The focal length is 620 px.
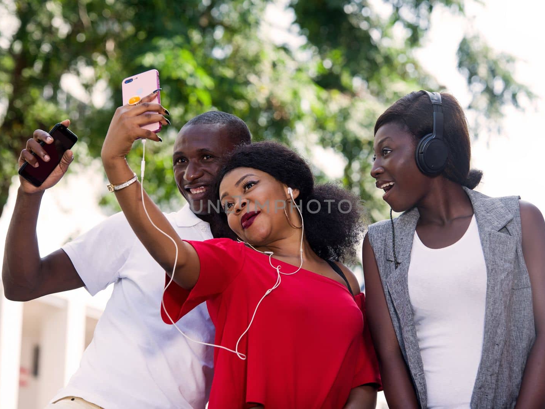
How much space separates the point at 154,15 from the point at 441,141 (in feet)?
18.4

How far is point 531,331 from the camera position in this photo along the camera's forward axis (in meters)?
2.58

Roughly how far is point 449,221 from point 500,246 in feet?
0.97

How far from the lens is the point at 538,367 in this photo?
2.49 meters

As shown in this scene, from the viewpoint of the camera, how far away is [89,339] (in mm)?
17057

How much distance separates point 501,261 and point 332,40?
21.3ft

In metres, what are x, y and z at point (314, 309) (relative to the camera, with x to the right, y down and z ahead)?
(0.17, 0.43, 2.54)

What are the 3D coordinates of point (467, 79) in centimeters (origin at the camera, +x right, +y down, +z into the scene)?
(293, -187, 922)

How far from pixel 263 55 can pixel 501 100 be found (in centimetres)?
372

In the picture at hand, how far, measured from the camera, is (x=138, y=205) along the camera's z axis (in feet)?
7.09

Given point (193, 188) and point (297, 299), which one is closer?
point (297, 299)

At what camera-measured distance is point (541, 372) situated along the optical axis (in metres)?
2.48

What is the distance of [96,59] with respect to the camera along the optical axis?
897 cm

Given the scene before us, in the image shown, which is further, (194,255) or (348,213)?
(348,213)

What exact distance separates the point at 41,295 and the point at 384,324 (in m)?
1.62

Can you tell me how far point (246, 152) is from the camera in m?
2.91

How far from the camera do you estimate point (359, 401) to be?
2.63 metres

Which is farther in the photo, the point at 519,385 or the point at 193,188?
the point at 193,188

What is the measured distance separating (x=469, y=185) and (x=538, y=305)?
2.27 feet

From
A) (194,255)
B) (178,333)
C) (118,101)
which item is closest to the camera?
(194,255)

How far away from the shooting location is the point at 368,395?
2690mm

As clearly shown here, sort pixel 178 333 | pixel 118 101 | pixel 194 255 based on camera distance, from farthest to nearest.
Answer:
1. pixel 118 101
2. pixel 178 333
3. pixel 194 255

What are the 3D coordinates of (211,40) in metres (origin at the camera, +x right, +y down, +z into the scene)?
(-0.79, -2.12, 8.01)
